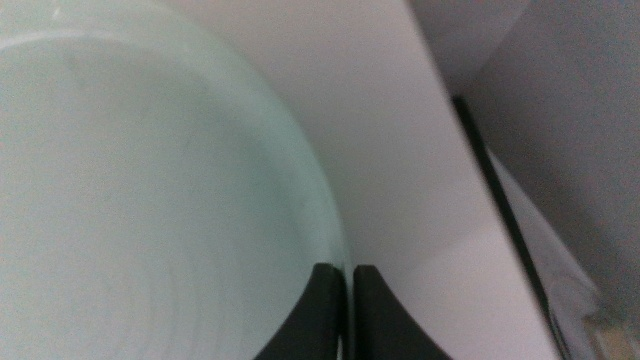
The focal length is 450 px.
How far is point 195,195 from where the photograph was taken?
14.6cm

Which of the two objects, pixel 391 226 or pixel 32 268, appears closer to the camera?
pixel 391 226

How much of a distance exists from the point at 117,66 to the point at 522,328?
0.481 ft

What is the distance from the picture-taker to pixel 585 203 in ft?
1.572

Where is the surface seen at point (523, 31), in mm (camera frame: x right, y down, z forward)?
(206, -147, 444)

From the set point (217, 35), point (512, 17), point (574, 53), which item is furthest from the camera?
point (512, 17)

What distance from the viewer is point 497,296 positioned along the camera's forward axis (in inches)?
4.76

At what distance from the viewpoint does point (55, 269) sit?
0.148 m

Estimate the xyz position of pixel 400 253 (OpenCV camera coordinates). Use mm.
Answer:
(24, 20, 125)

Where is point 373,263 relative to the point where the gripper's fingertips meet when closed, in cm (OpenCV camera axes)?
(1.0, -0.9, 1.1)

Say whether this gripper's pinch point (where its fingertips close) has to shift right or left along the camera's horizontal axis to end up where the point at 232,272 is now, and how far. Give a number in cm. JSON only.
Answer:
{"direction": "left", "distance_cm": 3.3}

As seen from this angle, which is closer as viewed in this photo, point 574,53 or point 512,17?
point 574,53

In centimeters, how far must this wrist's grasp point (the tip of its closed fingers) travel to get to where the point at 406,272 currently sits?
2.1

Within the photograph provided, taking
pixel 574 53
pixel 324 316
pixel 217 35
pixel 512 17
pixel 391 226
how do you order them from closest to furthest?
pixel 324 316
pixel 391 226
pixel 217 35
pixel 574 53
pixel 512 17

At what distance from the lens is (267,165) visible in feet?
0.474

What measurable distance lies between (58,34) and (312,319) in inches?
5.16

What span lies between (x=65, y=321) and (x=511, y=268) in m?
0.138

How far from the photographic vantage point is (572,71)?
0.408 meters

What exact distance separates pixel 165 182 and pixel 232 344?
0.183ft

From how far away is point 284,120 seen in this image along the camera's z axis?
14.4 cm

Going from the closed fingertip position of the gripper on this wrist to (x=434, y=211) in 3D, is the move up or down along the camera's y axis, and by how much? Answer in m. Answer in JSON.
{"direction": "up", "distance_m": 0.024}

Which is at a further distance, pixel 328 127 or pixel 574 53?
pixel 574 53

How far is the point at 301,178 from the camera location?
0.143 metres

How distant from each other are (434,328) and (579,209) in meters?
0.450

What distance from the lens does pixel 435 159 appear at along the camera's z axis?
0.125 metres

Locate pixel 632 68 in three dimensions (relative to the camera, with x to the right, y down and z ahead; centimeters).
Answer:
(23.9, -8.5, 33.9)

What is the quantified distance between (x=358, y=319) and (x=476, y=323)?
0.132ft
